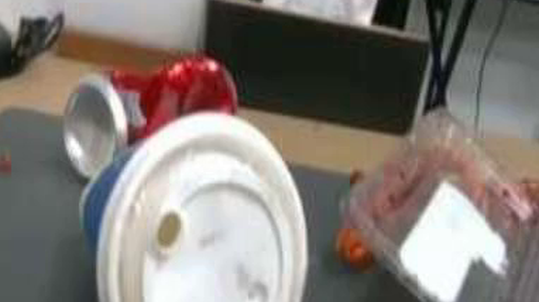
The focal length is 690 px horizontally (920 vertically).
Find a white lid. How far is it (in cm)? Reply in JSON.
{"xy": [202, 244], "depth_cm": 26.6}
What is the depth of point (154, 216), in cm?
25.9
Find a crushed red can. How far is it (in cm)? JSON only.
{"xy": [123, 107], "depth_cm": 44.1}
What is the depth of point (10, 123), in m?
0.535
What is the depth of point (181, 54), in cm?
75.5
